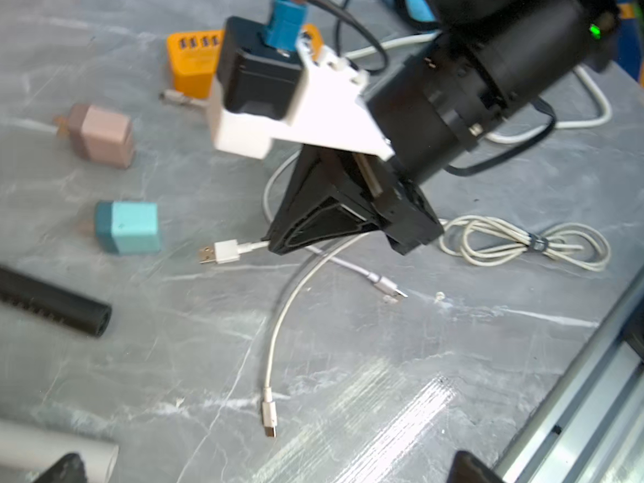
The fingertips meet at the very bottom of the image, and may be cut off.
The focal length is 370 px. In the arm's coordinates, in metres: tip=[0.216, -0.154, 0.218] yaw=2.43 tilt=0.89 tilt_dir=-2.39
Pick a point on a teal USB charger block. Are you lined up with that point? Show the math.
Teal USB charger block: at (124, 221)
Spot straight below the gripper: (236, 448)
Offset right in the picture: about -0.089 m
Offset up in the picture: about 0.145 m
Picture right, in the arm's axes = (cos(yaw), sin(yaw)) = (cos(2.43), sin(2.43)) = (-0.757, 0.653)
Picture up, in the arm's axes = (-sin(yaw), cos(yaw)) = (-0.653, -0.757)
Move = offset right * picture right + offset up * picture up = -0.089 * (-0.757, 0.653) + 0.145 * (-0.653, -0.757) = (-0.027, -0.168) m
Goal = tip + move = (0.216, -0.154) + (-0.027, -0.168) = (0.189, -0.322) m
Distance to move = sqrt((-0.027)^2 + (-0.168)^2) = 0.170 m
Lined up (within 0.02 m)? 0.170 >= 0.02, so no
